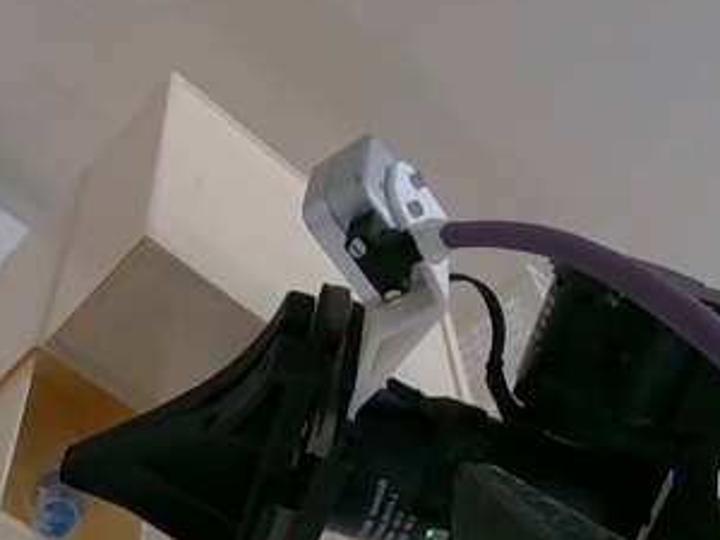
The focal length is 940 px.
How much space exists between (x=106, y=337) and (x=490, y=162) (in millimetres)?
451

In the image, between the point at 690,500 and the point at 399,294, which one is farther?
the point at 690,500

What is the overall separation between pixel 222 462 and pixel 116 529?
0.103 meters

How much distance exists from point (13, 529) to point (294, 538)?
112mm

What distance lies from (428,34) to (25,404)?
44.4 centimetres

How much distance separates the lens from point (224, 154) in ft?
1.648

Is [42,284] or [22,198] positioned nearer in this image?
[42,284]

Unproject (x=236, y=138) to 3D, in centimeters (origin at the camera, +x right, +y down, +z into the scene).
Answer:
(-6.9, -7.3, 52.8)

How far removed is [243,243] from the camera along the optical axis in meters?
0.452

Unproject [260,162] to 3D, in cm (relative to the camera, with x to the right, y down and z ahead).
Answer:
(-5.7, -6.0, 53.4)

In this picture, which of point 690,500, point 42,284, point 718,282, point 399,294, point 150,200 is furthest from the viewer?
point 718,282

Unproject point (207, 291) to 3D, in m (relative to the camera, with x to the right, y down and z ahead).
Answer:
(-0.066, 0.009, 0.404)

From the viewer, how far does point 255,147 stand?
0.541 metres

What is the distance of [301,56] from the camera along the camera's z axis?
72.4cm

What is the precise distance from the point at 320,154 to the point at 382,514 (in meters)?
0.489

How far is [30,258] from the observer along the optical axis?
20.32 inches

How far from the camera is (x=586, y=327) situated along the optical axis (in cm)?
31.2

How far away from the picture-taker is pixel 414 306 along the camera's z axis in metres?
0.287

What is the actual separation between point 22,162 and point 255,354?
0.488 m

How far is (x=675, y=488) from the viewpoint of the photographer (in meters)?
0.312

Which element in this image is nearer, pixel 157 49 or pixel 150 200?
pixel 150 200

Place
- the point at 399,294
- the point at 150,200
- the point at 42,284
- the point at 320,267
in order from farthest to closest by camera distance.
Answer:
the point at 320,267 → the point at 42,284 → the point at 150,200 → the point at 399,294

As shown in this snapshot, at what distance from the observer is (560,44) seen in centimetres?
74.4
